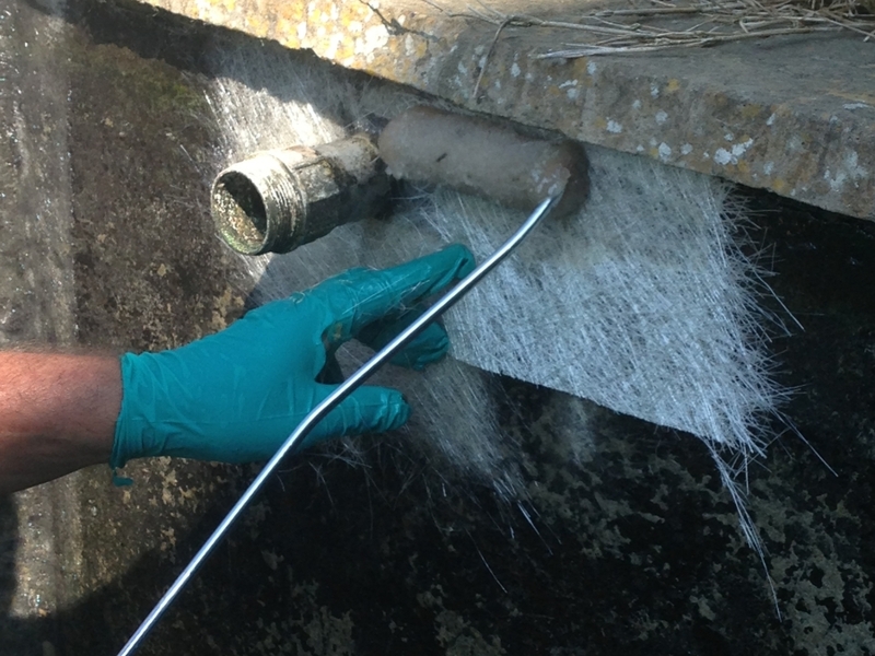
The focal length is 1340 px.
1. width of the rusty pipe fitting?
5.1 centimetres
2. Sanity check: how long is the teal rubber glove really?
21.9 centimetres
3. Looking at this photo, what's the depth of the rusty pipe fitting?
69.2 centimetres
